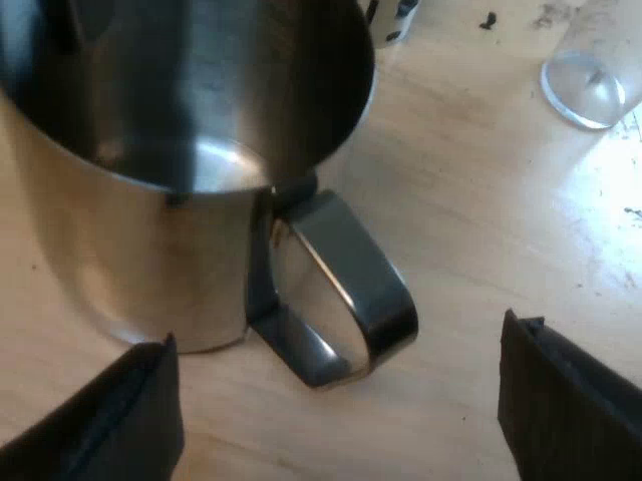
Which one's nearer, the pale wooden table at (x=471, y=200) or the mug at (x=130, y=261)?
the mug
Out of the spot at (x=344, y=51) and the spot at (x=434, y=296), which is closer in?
the spot at (x=344, y=51)
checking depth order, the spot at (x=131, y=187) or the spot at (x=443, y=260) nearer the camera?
the spot at (x=131, y=187)
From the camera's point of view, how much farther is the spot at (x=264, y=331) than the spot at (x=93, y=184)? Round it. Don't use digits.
six centimetres
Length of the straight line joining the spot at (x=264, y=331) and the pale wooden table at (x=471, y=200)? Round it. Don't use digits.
eleven centimetres
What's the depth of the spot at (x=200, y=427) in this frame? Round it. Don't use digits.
eighteen centimetres
